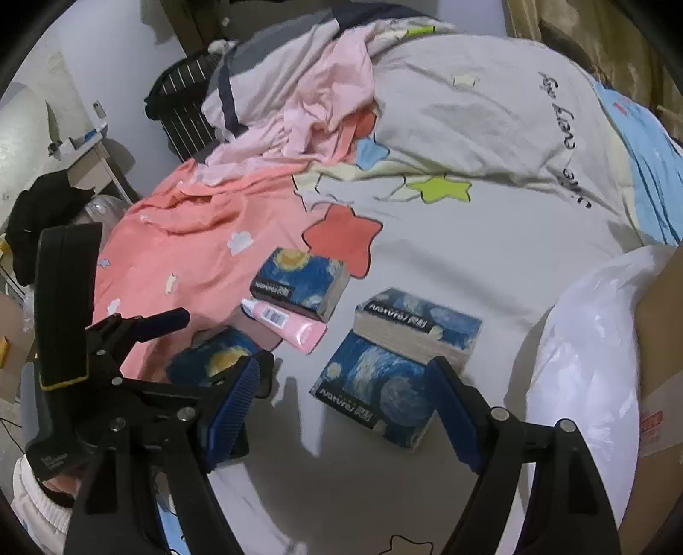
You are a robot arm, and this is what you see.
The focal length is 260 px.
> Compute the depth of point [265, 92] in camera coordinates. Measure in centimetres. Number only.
33.7
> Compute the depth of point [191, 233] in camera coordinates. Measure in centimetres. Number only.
30.6
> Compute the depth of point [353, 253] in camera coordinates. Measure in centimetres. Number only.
20.4
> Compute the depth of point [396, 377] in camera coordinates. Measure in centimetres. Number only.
12.2
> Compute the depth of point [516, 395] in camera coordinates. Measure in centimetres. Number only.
11.3
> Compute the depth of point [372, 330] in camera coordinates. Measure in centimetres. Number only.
13.5
